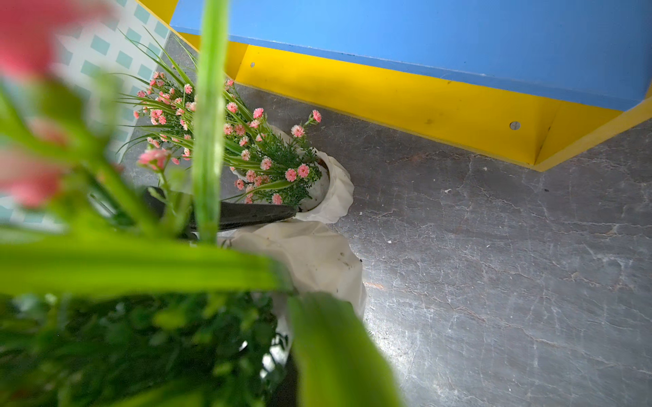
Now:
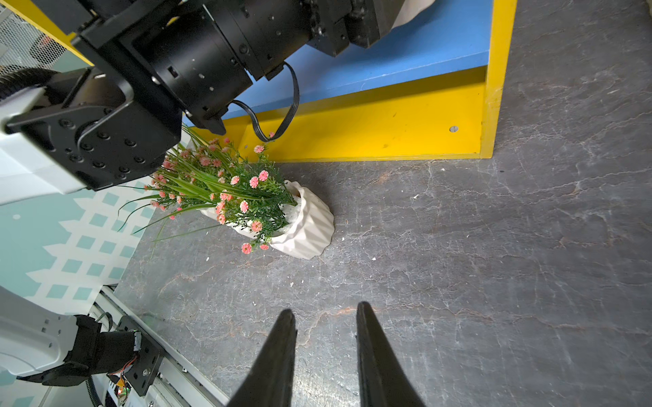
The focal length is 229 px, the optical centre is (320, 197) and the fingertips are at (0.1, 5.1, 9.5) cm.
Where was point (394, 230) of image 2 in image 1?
[415, 219]
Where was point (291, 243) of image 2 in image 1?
[311, 217]
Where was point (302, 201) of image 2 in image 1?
[331, 182]
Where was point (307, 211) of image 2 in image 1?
[334, 191]
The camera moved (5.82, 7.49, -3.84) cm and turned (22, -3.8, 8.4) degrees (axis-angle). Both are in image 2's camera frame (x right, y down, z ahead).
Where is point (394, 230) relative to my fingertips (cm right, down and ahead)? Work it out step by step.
Same point in image 1: (415, 219)
Lens distortion: small
Corrected for the turn = (415, 219) rotated by (-22, 3.8, -8.4) degrees = (455, 300)
Parallax in y = 300 - 230 = 70 px
Pixels from centre = 300 - 197 = 103 px
Depth = (focal length · move down - pixels from centre · move ahead) / parallax = (229 · 7.49 - 103 · (-3.84)) / 70 = (1715.21 - (-395.52)) / 70 = 2110.73 / 70 = 30.2 cm
Right of the camera ≈ 9.8 cm
Down from the camera ≈ 4.1 cm
From the fingertips = (right, down, depth) - fingertips = (9.8, 4.1, 30.2) - (0.1, 5.1, 9.5) = (9.7, -1.0, 20.7) cm
Between the fingers? no
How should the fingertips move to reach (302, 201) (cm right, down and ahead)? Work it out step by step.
Same point in image 1: (331, 182)
Lens distortion: small
Corrected for the turn = (331, 182) rotated by (-22, 3.8, -8.4) degrees = (352, 270)
Parallax in y = 270 - 201 = 69 px
Pixels from centre = 270 - 197 = 73 px
Depth = (focal length · move down - pixels from centre · move ahead) / parallax = (229 · 7.49 - 73 · (-3.84)) / 69 = (1715.21 - (-280.32)) / 69 = 1995.53 / 69 = 28.9 cm
Right of the camera = (x - centre x) · depth / focal length = (302 - 320) · 28.9 / 229 = -2.3 cm
Down from the camera = (y - centre y) · depth / focal length = (201 - 197) · 28.9 / 229 = 0.5 cm
From the fingertips = (right, down, depth) - fingertips = (-2.3, 0.5, 28.9) - (0.1, 5.1, 9.5) = (-2.4, -4.6, 19.4) cm
Between the fingers? no
